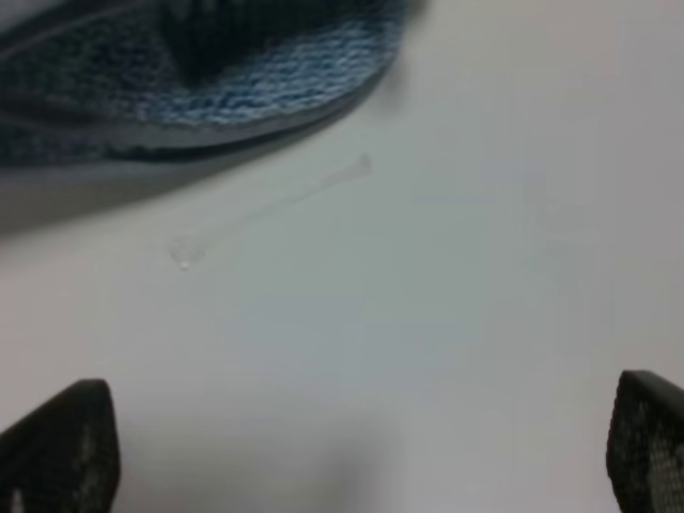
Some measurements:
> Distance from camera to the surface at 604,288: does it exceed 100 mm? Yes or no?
Yes.
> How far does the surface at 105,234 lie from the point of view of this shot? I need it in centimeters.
18.8 cm.
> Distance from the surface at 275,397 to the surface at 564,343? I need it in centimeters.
13.0 cm.
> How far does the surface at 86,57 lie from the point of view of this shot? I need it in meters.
0.138 m.
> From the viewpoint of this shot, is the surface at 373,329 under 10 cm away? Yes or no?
No.
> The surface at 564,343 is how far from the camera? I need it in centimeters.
28.0 cm.
